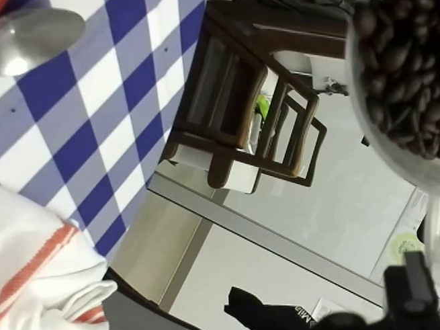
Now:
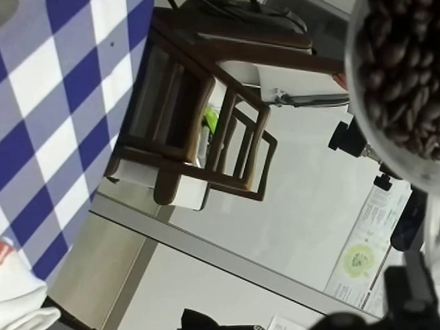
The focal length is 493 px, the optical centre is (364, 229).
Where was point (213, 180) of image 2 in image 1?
[263, 166]
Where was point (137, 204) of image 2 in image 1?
[194, 186]
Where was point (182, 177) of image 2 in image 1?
[234, 163]
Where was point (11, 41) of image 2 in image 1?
[80, 54]
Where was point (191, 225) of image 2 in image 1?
[243, 207]
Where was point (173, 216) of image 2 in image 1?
[227, 198]
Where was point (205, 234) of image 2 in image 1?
[256, 216]
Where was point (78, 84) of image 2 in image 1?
[136, 86]
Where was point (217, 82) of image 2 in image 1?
[269, 71]
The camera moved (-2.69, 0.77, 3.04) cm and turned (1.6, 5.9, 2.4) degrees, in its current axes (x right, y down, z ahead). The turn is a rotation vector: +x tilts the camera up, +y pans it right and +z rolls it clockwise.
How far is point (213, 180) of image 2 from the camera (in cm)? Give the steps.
In image 1: (263, 166)
Lens distortion: small
Without the rotation = (263, 166) rotated by (-1.6, -5.9, -2.4) degrees = (207, 184)
Shift in x = 207 - 213 = -6 px, too small to triangulate
Depth by eye ≈ 130.5 cm
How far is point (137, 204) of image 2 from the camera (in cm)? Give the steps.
In image 1: (194, 186)
Lens distortion: small
Without the rotation = (194, 186) rotated by (-1.6, -5.9, -2.4) degrees = (134, 207)
Shift in x = 134 - 137 = -3 px, too small to triangulate
Depth by eye ≈ 233.7 cm
